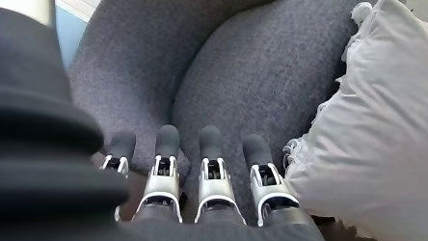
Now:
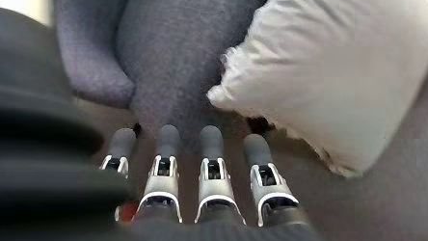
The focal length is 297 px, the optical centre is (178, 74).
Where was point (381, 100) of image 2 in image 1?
out of view
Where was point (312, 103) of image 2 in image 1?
[389, 211]
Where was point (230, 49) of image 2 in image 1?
[294, 141]
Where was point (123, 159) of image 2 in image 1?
on the gripper
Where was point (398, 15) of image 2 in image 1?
out of view
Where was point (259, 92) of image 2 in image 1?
[328, 192]
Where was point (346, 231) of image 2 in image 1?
out of view
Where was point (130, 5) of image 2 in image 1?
[187, 79]
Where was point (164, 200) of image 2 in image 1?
on the gripper
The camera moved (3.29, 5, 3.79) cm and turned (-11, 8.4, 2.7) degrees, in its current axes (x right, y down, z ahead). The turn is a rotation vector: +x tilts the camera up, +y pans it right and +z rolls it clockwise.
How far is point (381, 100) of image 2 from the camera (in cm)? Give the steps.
Same point in image 1: out of view, so can't triangulate
Estimated depth ≈ 52.4 cm
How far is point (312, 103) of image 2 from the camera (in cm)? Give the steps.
Same point in image 1: (389, 211)
Lens distortion: too large to triangulate
Estimated depth ≈ 49.6 cm
